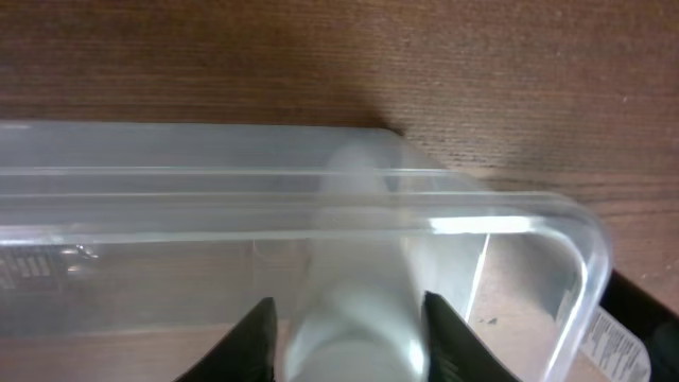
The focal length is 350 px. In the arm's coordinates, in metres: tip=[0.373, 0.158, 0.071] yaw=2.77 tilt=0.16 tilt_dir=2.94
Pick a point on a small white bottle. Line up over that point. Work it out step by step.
Small white bottle: at (355, 312)
Spot straight below the gripper: (312, 198)
Offset right in the picture ≈ 0.003 m
Offset up in the picture ≈ 0.015 m (measured in the arm's xy plane; from this camera angle, the point appears below the landing spot)
Picture right, in the arm's axes = (cos(yaw), sin(yaw)) = (cos(2.77), sin(2.77)) = (-0.932, 0.363)
Picture up, in the arm's axes = (-sin(yaw), cos(yaw)) = (-0.363, -0.932)
Move = offset right * picture right + offset up * picture up = 0.003 * (-0.932, 0.363) + 0.015 * (-0.363, -0.932) = (-0.008, -0.013) m
Goal = tip + move = (0.373, 0.158) + (-0.008, -0.013) = (0.365, 0.145) m
Length of the move = sqrt((-0.008)^2 + (-0.013)^2) = 0.015 m
Lined up before moving (within 0.02 m)? 0.015 < 0.02, so yes
